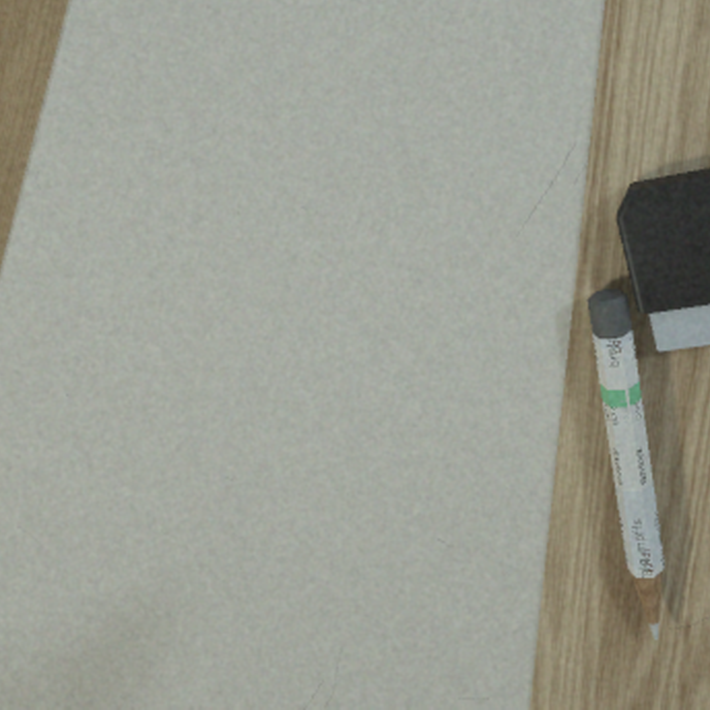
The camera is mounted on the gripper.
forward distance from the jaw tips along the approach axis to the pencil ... 151 mm.
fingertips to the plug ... 157 mm.
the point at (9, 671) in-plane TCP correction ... 148 mm to the left and 175 mm down.
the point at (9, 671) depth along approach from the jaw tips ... 218 mm.
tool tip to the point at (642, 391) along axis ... 159 mm.
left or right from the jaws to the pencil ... Right.
